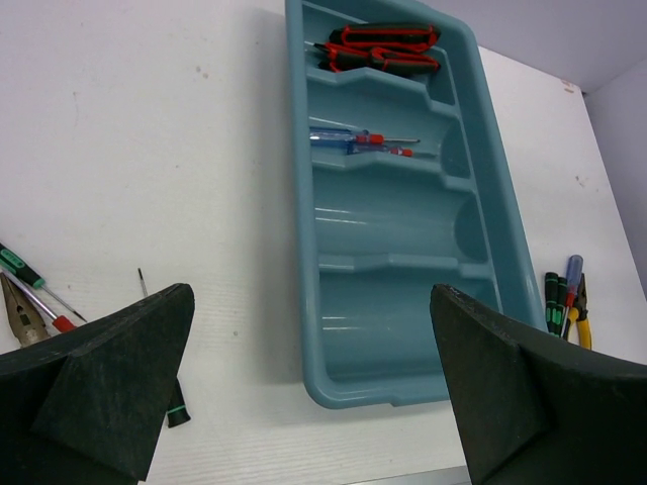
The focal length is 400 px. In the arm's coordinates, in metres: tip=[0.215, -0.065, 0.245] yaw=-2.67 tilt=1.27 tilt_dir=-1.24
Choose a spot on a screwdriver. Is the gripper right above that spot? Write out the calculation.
Screwdriver: pixel (10, 260)
Spot straight below the gripper: (211, 352)
Error right in the picture: about -0.170 m
Error up in the picture: about 0.067 m
Picture right, in the arm's axes = (cos(yaw), sin(yaw)) = (cos(-2.67), sin(-2.67)) = (-0.891, -0.454)
Picture up, in the arm's axes = (-sin(yaw), cos(yaw)) = (0.454, -0.891)
Move = error right * picture right + error up * picture up = -0.170 * (-0.891, -0.454) + 0.067 * (0.454, -0.891) = (0.182, 0.017) m
Goal = tip + move = (0.215, -0.065) + (0.182, 0.017) = (0.397, -0.048) m
Distance to move = sqrt(0.182^2 + 0.017^2) = 0.183 m
Lined up (within 0.02 m)? 0.183 >= 0.02, so no
